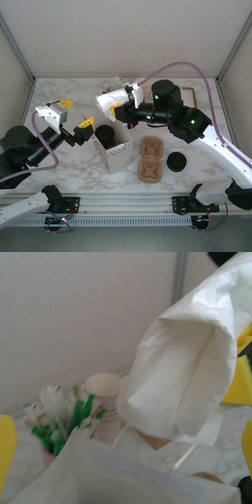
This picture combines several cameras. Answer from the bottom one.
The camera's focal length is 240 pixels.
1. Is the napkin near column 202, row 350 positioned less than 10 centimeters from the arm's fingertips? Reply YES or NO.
YES
